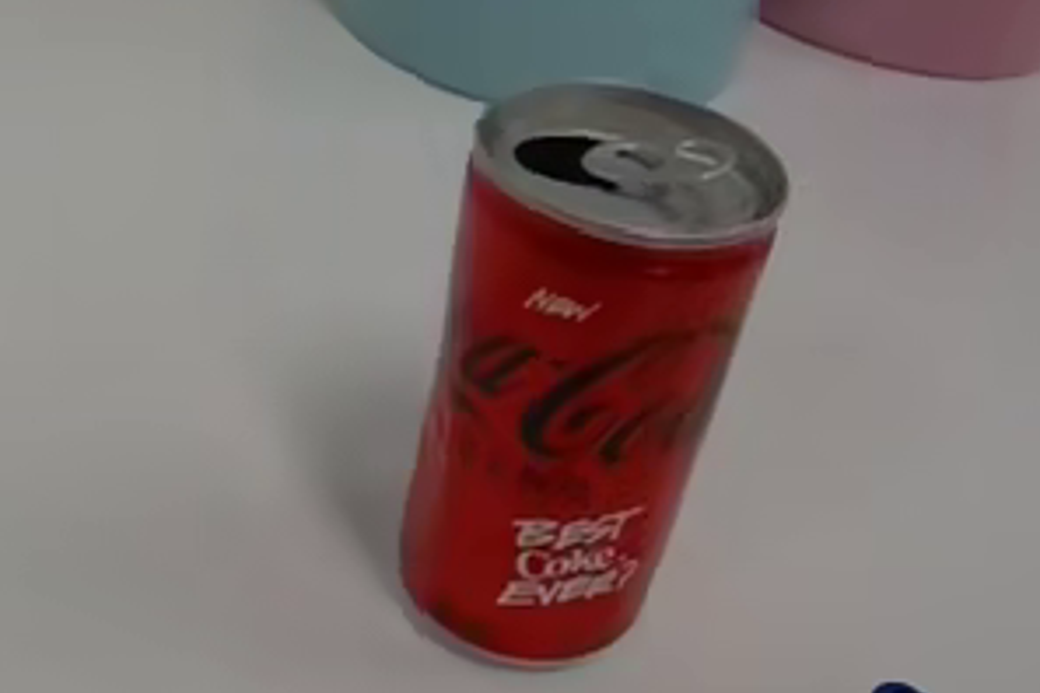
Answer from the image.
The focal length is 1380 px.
**How wide do my fingers need to spread to hold the can seen at (597, 285)? Round it. Spell it out.**
Two inches

**Need depth of the can seen at (597, 285) from the camera. Round it. Spell it out.**
Eight inches

**longest dimension the can seen at (597, 285)
Round it. Spell it out.**
Four inches

